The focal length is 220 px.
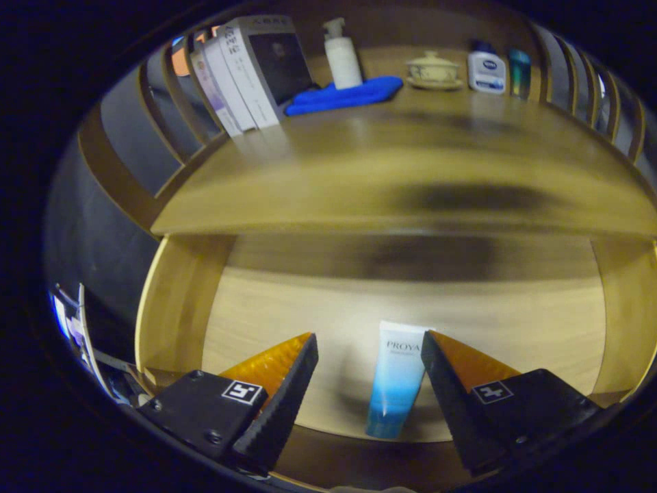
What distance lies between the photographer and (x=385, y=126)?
0.15 meters

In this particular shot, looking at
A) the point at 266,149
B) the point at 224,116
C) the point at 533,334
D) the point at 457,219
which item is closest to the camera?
the point at 457,219

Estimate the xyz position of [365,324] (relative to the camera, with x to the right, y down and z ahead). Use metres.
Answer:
(0.030, 0.079, 0.180)

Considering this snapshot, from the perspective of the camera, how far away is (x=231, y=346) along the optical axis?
0.684 ft

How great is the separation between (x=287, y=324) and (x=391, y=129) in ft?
0.72

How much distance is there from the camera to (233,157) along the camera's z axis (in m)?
0.21

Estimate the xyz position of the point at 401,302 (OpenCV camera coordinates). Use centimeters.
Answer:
(6.3, 5.7, 18.1)

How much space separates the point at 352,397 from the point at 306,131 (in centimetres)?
28.3

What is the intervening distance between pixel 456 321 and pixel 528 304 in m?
0.07

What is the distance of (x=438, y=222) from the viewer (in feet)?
0.29

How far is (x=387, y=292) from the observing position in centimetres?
19.1

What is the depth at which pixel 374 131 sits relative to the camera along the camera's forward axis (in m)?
0.15

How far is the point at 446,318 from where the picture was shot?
0.16 meters

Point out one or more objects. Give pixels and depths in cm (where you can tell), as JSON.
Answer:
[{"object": "teal bottle", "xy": [519, 68]}, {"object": "blue cap", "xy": [481, 46]}, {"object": "countertop", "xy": [408, 185]}, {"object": "white pump bottle", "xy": [343, 55]}, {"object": "blue cloth", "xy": [343, 96], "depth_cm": 20.1}, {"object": "saucer", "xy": [435, 86]}]

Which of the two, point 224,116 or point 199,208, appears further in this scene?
point 224,116

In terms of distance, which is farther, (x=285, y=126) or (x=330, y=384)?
(x=285, y=126)

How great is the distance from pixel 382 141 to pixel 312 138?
6.9 cm

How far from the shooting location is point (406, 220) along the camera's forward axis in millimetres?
94
